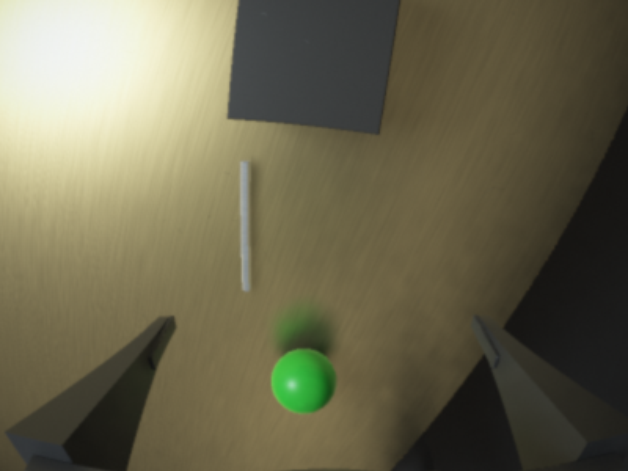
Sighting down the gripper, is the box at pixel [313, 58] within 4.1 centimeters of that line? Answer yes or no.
no
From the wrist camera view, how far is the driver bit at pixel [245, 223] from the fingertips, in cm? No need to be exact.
That's about 11 centimeters.
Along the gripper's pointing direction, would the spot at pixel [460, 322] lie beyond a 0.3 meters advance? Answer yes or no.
no
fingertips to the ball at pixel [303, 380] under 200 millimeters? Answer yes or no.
yes
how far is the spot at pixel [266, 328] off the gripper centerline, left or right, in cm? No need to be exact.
Close to 4 centimeters to the left.
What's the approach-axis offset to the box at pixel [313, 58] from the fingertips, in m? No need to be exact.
0.06 meters from the fingertips.
